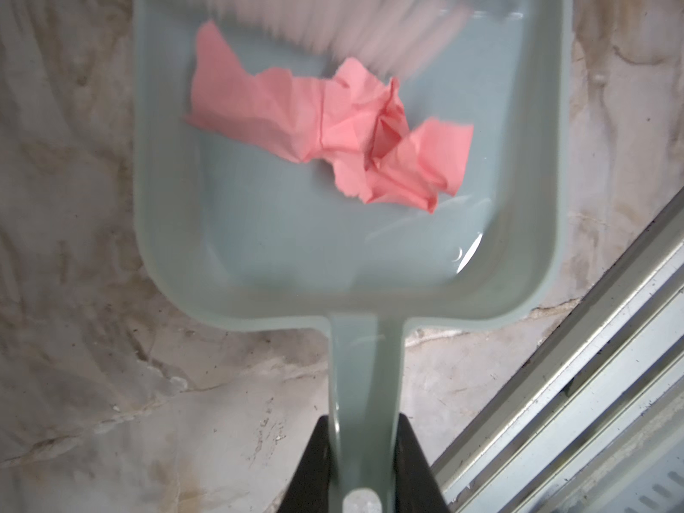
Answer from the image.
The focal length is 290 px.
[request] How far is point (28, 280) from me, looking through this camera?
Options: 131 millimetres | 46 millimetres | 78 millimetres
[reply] 131 millimetres
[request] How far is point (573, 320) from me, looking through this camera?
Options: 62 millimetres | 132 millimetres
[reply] 132 millimetres
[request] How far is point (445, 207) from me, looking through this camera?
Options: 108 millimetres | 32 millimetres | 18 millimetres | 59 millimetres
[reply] 108 millimetres
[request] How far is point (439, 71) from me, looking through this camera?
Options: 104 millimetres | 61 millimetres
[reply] 104 millimetres
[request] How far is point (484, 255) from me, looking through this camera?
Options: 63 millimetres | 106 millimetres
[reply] 106 millimetres
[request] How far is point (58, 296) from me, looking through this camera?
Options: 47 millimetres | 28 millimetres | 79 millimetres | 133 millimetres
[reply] 133 millimetres
